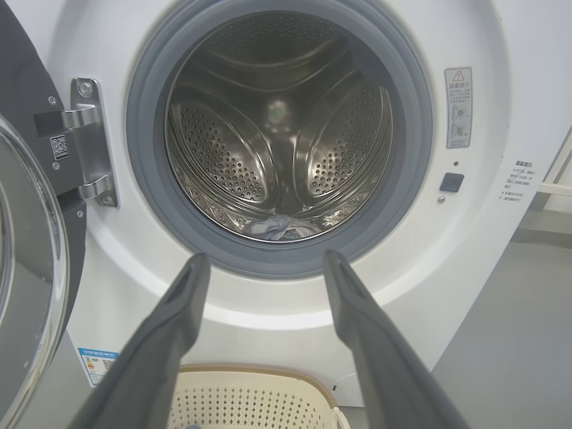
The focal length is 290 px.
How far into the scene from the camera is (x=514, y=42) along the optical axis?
0.250 metres

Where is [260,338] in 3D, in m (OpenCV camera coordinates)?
(-0.037, 0.177, 0.419)

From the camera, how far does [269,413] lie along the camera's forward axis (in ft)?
1.532

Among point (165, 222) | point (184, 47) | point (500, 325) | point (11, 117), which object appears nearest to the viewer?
point (11, 117)

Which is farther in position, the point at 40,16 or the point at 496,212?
the point at 496,212

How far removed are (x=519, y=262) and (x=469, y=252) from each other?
0.936 metres

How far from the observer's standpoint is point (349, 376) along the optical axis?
47.6 centimetres

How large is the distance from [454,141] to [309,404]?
0.400 meters

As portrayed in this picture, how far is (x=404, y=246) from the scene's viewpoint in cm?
37.1

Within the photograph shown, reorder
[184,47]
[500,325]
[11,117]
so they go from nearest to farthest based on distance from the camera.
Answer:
[11,117] < [184,47] < [500,325]

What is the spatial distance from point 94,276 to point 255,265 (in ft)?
0.655

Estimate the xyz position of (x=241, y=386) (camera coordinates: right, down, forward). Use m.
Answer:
(-0.069, 0.264, 0.447)

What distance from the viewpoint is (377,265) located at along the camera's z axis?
1.261ft

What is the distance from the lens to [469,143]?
0.311 metres

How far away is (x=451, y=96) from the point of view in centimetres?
28.8

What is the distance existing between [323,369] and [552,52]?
1.563 feet

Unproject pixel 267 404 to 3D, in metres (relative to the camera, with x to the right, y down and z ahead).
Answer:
(-0.029, 0.299, 0.461)

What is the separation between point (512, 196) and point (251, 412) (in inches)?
18.71

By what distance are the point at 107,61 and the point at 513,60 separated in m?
0.368

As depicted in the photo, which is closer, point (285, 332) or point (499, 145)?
point (499, 145)

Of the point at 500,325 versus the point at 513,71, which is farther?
the point at 500,325

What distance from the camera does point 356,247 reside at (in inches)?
14.59

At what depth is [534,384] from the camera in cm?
63.0
